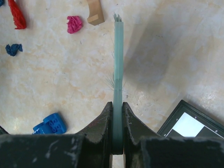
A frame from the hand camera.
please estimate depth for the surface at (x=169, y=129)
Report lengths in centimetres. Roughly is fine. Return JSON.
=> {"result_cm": 25}
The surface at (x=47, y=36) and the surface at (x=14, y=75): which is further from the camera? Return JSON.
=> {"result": "surface at (x=14, y=75)"}
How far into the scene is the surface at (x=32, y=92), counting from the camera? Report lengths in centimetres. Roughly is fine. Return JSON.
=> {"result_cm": 43}
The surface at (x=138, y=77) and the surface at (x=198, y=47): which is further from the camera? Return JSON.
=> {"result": "surface at (x=138, y=77)"}
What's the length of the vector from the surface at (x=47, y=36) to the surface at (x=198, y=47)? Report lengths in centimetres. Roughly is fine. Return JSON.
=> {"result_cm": 34}
